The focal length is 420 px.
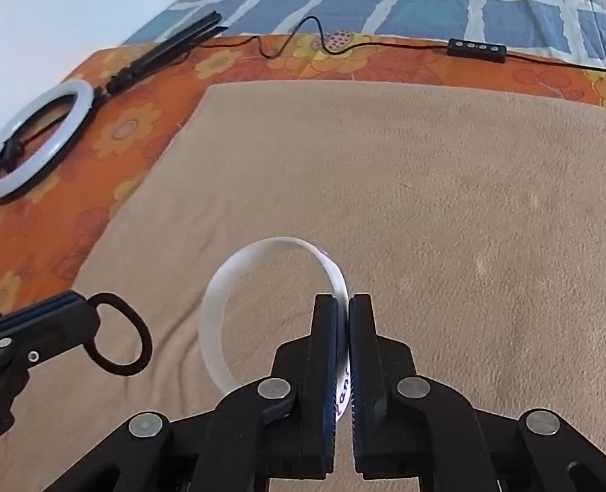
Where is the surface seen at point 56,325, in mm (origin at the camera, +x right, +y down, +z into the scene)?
(-103, 35, 150)

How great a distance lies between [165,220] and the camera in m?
0.347

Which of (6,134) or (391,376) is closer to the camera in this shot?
(391,376)

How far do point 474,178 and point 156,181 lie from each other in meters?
0.286

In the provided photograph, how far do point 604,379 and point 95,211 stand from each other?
0.460 meters

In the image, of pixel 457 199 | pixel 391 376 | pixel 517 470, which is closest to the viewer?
pixel 517 470

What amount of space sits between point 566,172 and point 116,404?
372 mm

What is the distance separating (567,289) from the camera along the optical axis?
223 millimetres

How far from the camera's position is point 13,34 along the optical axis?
55.8cm

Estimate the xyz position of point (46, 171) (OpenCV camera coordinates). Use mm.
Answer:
(-347, -88, 474)

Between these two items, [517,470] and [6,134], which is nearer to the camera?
[517,470]

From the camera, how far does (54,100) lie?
0.581 meters

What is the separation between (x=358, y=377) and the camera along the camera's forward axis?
0.087 meters

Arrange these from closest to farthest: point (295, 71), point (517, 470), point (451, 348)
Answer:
point (517, 470), point (451, 348), point (295, 71)

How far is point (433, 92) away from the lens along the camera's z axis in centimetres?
33.9

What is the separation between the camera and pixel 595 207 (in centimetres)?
24.5

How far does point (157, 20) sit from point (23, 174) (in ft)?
1.777

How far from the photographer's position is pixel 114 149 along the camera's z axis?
459mm

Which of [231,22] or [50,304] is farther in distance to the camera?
[231,22]

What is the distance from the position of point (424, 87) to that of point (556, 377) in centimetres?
27.3

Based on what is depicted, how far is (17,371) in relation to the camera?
12.8cm

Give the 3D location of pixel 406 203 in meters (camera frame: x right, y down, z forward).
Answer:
(0.075, -0.030, 0.292)

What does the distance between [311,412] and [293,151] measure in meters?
0.297
